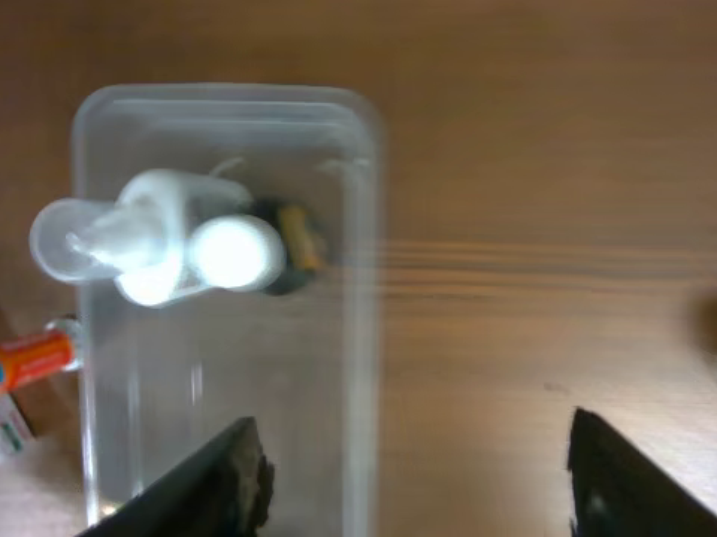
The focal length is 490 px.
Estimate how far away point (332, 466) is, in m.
0.327
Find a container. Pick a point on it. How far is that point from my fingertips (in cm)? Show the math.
Where the fingertips would meet: at (395, 444), depth ~ 9.5 cm
Container: at (215, 358), depth ~ 32.5 cm
Forward = object depth - fingertip depth = 32.5 - 9.5 = 23.0 cm
Right of the fingertips ~ -12.1 cm
Down from the fingertips ~ 2.7 cm
Straight-line distance = sqrt(forward**2 + right**2 + down**2) = sqrt(23.0**2 + (-12.1)**2 + 2.7**2) = 26.1 cm
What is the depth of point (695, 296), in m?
0.303
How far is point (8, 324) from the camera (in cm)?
33.1
